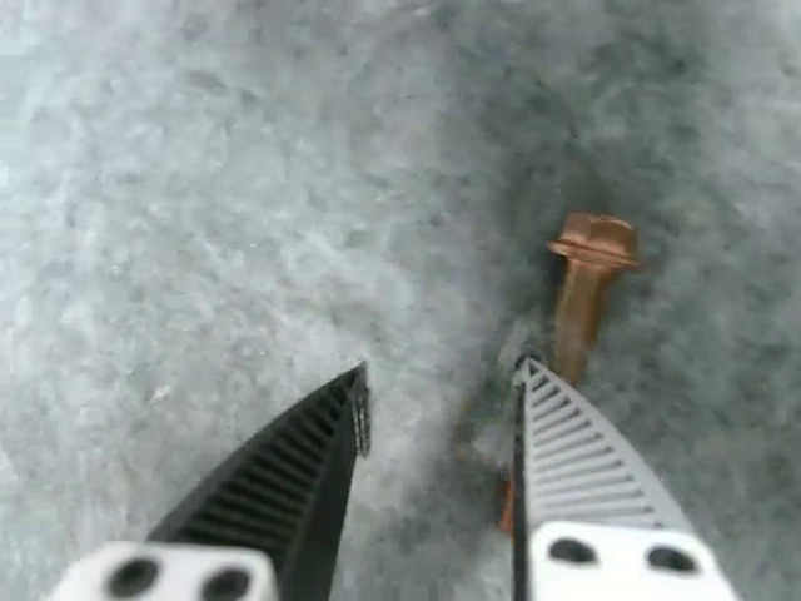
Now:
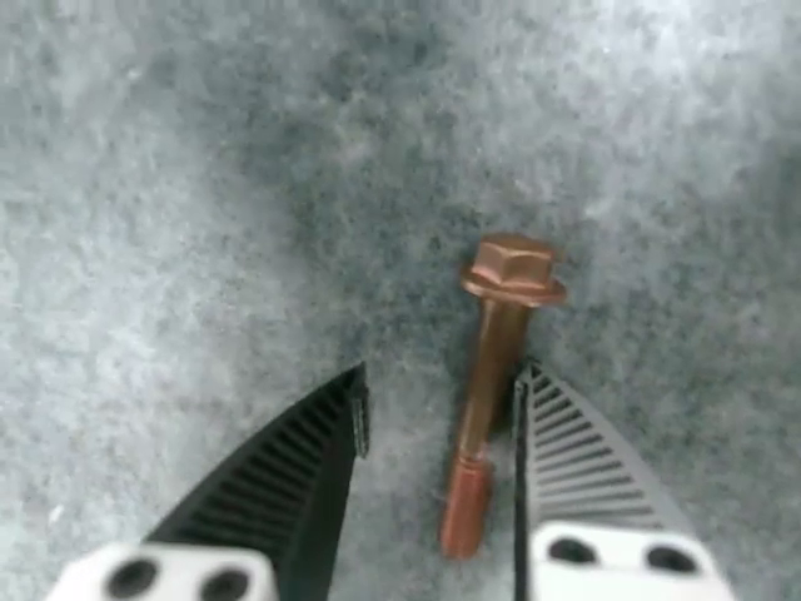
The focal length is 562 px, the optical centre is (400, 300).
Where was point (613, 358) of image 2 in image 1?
[773, 399]
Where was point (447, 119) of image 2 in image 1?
[686, 134]
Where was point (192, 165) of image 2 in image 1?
[430, 108]
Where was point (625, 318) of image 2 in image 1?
[797, 363]
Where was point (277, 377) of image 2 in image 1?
[430, 319]
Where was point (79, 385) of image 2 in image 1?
[237, 271]
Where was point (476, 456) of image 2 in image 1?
hidden
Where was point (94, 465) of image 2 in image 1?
[216, 350]
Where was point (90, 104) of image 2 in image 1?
[360, 31]
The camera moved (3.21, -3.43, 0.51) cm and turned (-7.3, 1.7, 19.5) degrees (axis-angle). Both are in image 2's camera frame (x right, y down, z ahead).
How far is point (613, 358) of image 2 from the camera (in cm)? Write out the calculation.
In image 1: (773, 399)
Lens distortion: small
Corrected for the turn = (773, 399) rotated by (7.3, -1.7, -19.5) degrees = (749, 202)
Parallax in y = 202 − 358 = -156 px
Pixels from centre = 202 − 300 = -98 px
Depth = (focal length × move down − pixels from centre × move ahead) / parallax = (562 × (-3.43) − (-98) × 0.51) / (-156) = (-1927.66 − (-49.98)) / (-156) = -1877.68 / (-156) = 12.0 cm
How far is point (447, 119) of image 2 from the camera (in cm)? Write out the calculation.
In image 1: (686, 134)
Lens distortion: small
Corrected for the turn = (686, 134) rotated by (7.3, -1.7, -19.5) degrees = (595, -32)
Parallax in y = -32 − 119 = -151 px
Pixels from centre = -32 − 300 = -332 px
Depth = (focal length × move down − pixels from centre × move ahead) / parallax = (562 × (-3.43) − (-332) × 0.51) / (-151) = (-1927.66 − (-169.32)) / (-151) = -1758.34 / (-151) = 11.6 cm
